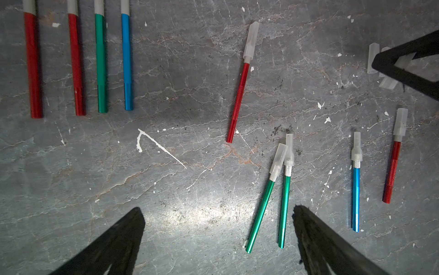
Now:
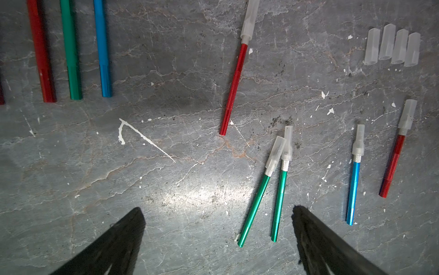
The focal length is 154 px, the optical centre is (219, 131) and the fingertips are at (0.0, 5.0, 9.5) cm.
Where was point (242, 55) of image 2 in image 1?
[245, 72]
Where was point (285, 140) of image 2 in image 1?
[287, 146]
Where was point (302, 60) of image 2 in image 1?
[298, 75]
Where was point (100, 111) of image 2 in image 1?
[121, 123]
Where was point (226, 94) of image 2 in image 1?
[231, 106]
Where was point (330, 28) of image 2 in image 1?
[321, 48]
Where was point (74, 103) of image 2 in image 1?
[101, 116]
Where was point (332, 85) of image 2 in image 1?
[327, 97]
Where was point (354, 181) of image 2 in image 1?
[356, 186]
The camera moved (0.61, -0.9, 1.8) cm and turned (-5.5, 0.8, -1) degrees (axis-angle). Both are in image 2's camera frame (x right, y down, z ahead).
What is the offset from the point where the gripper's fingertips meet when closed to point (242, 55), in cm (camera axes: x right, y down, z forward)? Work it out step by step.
In image 1: (245, 72)
Lens distortion: small
Without the rotation = (245, 72) rotated by (5.5, -0.8, 1) degrees = (245, 55)
Shift in x = 245 - 242 = 3 px, too small to triangulate
Depth by eye ~ 16.3 cm
Right of the camera ~ 2.5 cm
Down from the camera ~ -7.5 cm
Offset = (right, down, depth) - fingertips = (2.5, -7.5, 16.3) - (0.0, 5.0, 9.5) = (2.5, -12.5, 6.8) cm
Between the fingers? no
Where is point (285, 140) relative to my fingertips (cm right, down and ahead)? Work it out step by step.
In image 1: (287, 146)
Lens distortion: small
Without the rotation = (287, 146) rotated by (5.5, -0.8, 1) degrees = (284, 132)
Shift in y = 132 - 140 = -8 px, too small to triangulate
Depth by eye ~ 18.5 cm
Right of the camera = (x - centre x) * depth / focal length = (285 - 219) * 18.5 / 154 = 7.9 cm
Down from the camera = (y - centre y) * depth / focal length = (140 - 131) * 18.5 / 154 = 1.1 cm
Offset = (right, down, depth) - fingertips = (7.9, 1.1, 18.5) - (0.0, 5.0, 9.5) = (7.9, -3.9, 9.0) cm
Between the fingers? no
